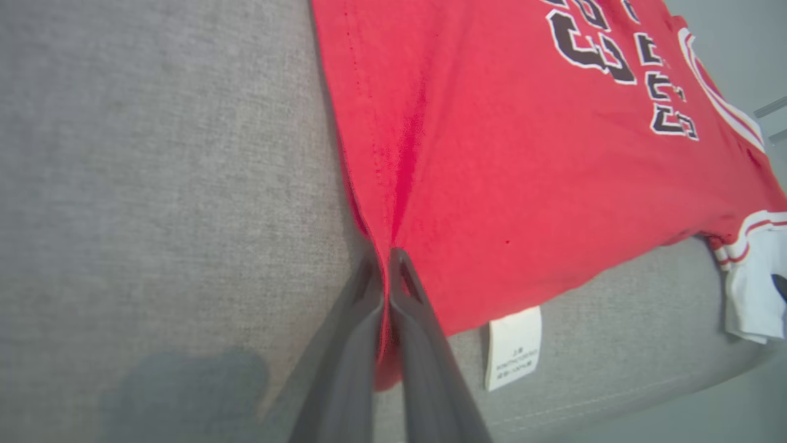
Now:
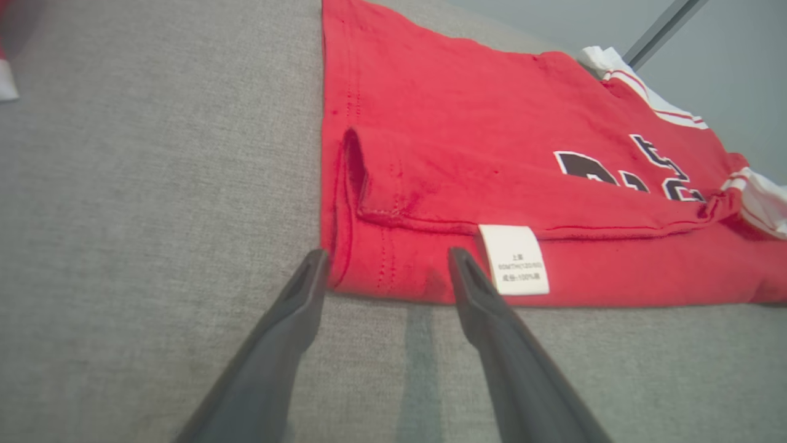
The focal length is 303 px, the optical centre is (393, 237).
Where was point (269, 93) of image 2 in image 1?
out of view
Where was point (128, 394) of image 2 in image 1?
[92, 82]
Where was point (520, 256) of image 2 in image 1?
moved
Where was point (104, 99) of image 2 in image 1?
out of view
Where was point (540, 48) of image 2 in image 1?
out of view
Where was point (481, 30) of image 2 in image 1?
out of view
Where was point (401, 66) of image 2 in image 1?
out of view
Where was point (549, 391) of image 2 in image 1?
on the gripper
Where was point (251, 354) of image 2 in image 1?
on the gripper
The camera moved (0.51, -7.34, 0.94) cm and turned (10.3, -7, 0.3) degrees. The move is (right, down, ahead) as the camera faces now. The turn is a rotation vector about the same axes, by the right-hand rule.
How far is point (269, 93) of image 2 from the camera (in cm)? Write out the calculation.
Match in image 1: out of view, so can't triangulate
Estimated depth ≈ 14.7 cm
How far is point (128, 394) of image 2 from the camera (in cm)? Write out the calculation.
Match in image 1: (92, 82)
Lens distortion: too large to triangulate
Estimated depth ≈ 8.5 cm
